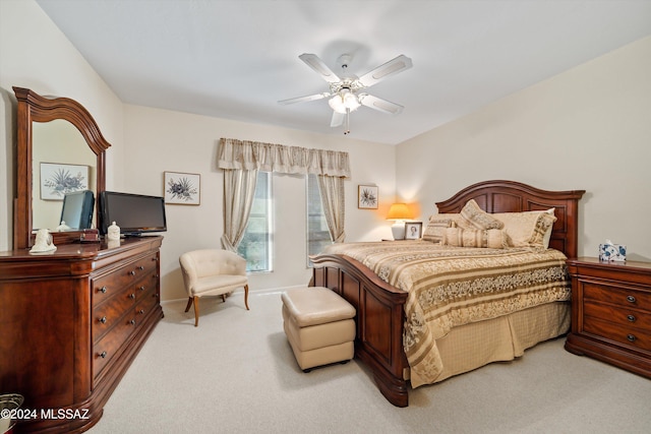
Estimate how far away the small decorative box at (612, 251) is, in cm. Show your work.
Endpoints: (598, 252), (626, 252)
Actual size ≈ 24.6 cm
Size in pixels = 626 - 598 = 28 px
Focal length ≈ 250 px
Distance = focal length · actual size / size in pixels = 250 · 24.6 / 28 = 219.6 cm
